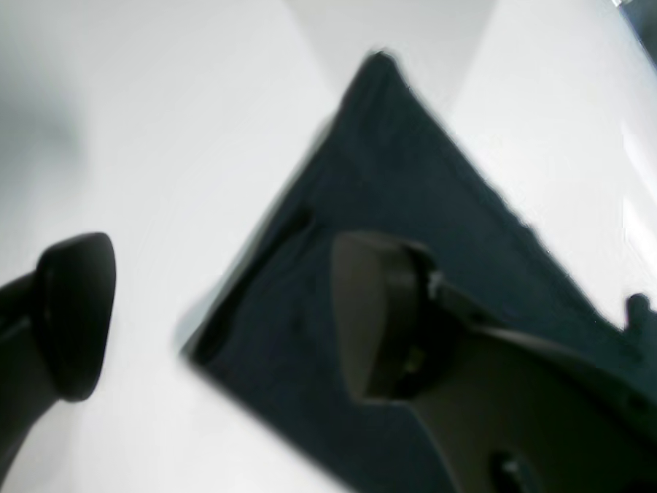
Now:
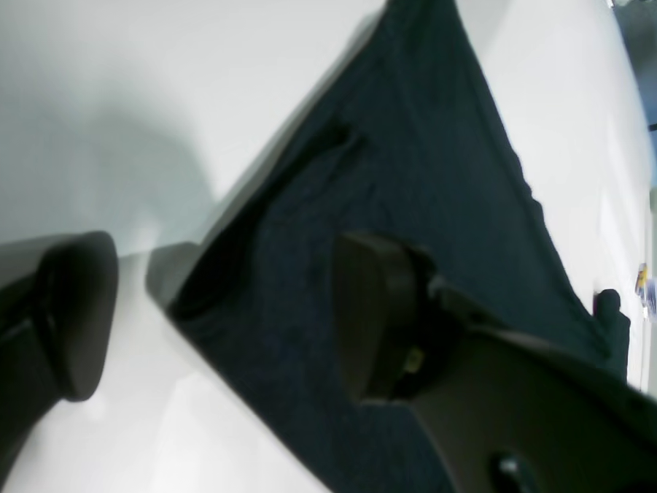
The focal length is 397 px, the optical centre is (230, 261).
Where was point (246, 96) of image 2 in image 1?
[228, 206]
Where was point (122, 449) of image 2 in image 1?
[161, 466]
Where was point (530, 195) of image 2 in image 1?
[518, 222]
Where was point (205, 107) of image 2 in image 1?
[198, 221]
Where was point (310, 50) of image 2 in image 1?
[276, 157]
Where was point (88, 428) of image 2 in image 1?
[138, 452]
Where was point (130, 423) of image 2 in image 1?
[166, 447]
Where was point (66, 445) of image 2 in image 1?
[125, 464]
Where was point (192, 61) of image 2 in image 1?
[185, 192]
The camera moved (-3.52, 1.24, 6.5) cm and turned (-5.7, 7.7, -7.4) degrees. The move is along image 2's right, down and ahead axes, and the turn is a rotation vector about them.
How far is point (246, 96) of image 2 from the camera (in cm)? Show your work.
Same point in image 1: (228, 206)
Lens distortion: small
With the camera's turn undone = (228, 206) rotated by (5.7, -7.7, 7.4) degrees = (184, 161)
Disparity in y = 161 - 96 = 65 px
Pixels from centre = 161 - 261 = -100 px
Depth = (focal length * move down - pixels from centre * move ahead) / disparity = (397 * 1.24 - (-100) * 6.5) / 65 = (492.28 - (-650)) / 65 = 1142.28 / 65 = 17.6 cm
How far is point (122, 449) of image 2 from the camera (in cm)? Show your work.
Same point in image 1: (161, 466)
Lens distortion: small
With the camera's turn undone = (161, 466) rotated by (5.7, -7.7, 7.4) degrees = (85, 411)
Disparity in y = 411 - 449 = -38 px
Pixels from centre = 411 - 261 = 150 px
Depth = (focal length * move down - pixels from centre * move ahead) / disparity = (397 * 1.24 - 150 * 6.5) / (-38) = (492.28 - 975) / (-38) = -482.72 / (-38) = 12.7 cm
